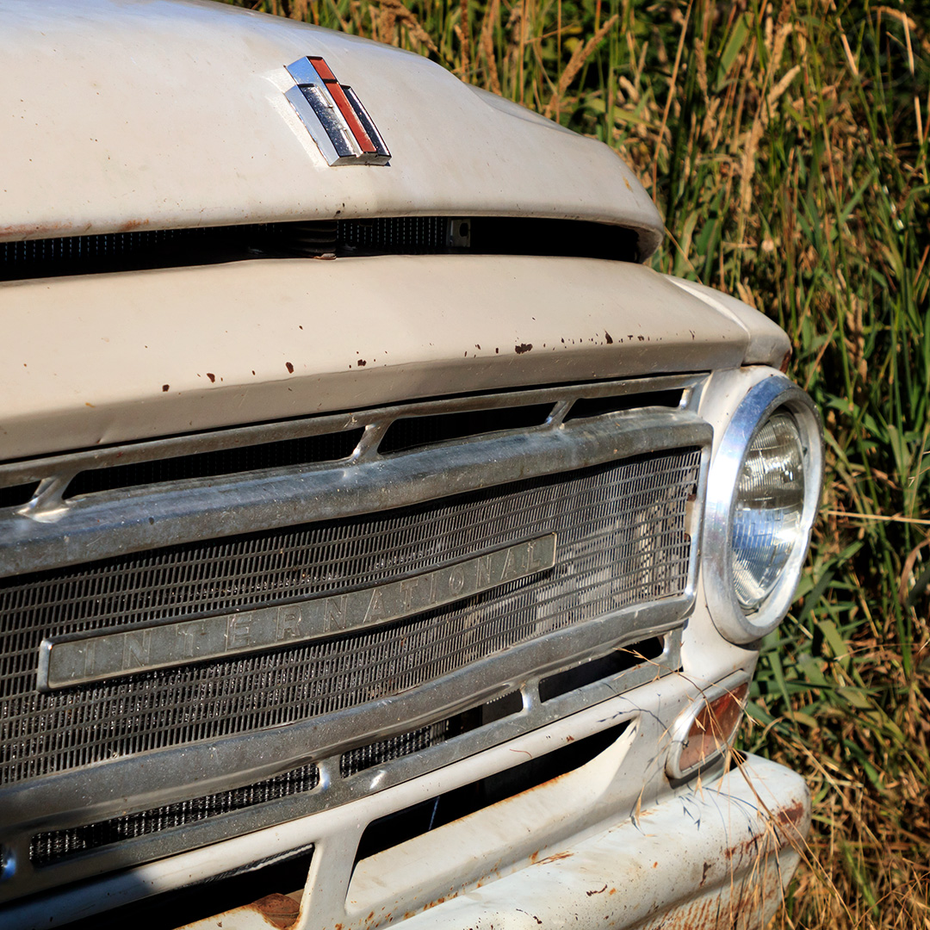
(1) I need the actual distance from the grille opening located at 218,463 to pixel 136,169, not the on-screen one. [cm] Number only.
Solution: 20.6
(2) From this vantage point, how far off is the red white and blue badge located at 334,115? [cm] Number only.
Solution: 118.9
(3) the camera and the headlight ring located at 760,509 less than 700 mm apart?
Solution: nope
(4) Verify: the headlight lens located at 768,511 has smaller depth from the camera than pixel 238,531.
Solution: nope
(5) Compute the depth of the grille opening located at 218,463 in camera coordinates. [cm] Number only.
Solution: 114.9
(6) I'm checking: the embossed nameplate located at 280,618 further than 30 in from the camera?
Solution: yep
